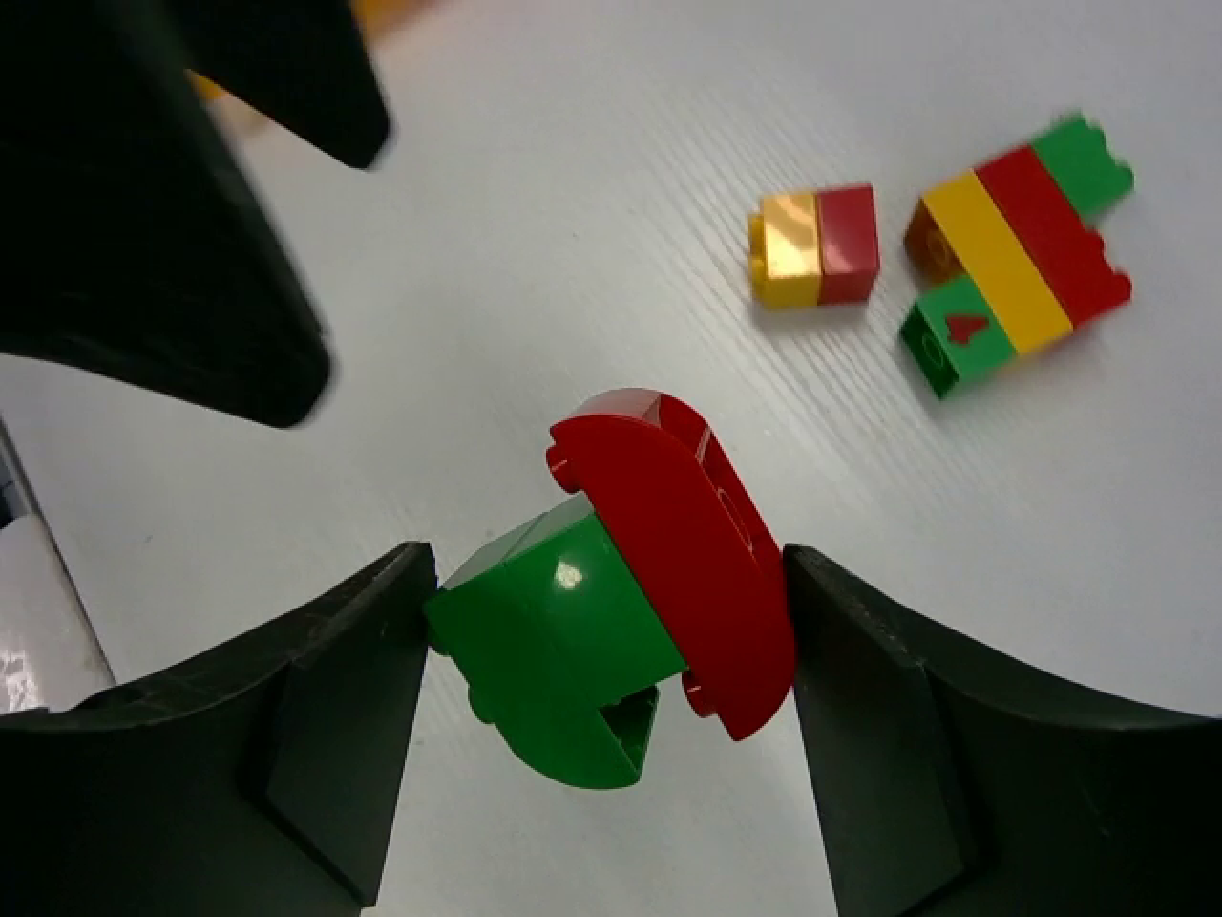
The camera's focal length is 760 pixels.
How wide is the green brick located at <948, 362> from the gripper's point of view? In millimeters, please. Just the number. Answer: 31
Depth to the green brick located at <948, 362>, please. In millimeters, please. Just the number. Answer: 238
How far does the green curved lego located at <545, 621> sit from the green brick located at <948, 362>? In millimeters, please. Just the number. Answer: 173
